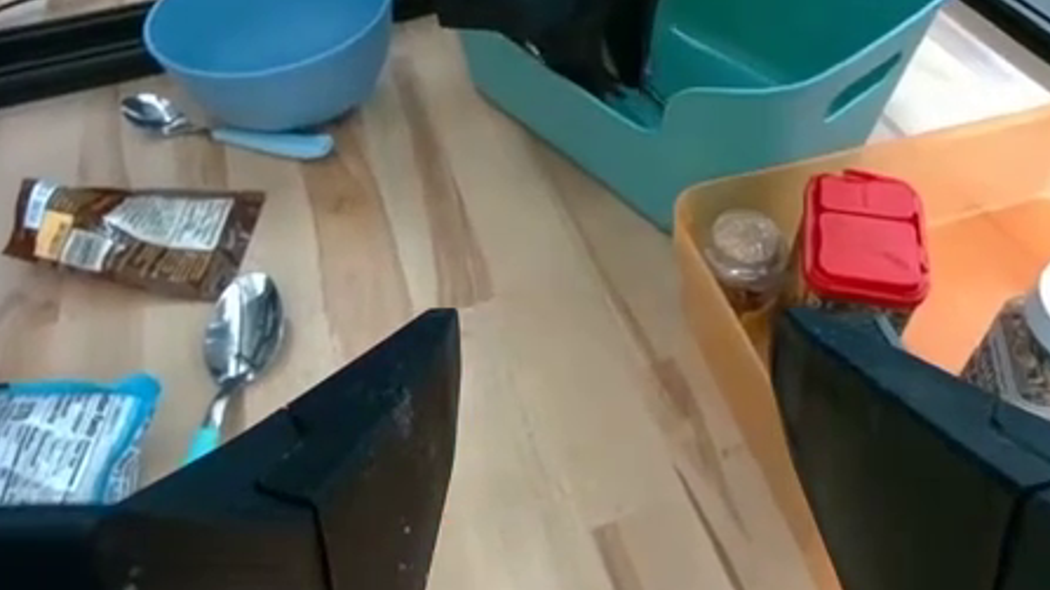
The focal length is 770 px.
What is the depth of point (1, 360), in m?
0.38
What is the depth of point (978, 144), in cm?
38.3
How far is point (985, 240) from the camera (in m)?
0.41
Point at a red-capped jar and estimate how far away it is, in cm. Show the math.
Position in the image: (858, 245)
Opposite edges: (797, 235), (926, 261)
Apparent span = sqrt((926 - 797)^2 + (261 - 235)^2) = 132 px
Actual span ≈ 4.9 cm
Distance from the camera = focal length * actual span / apparent span = 770 * 4.9 / 132 = 28.6 cm
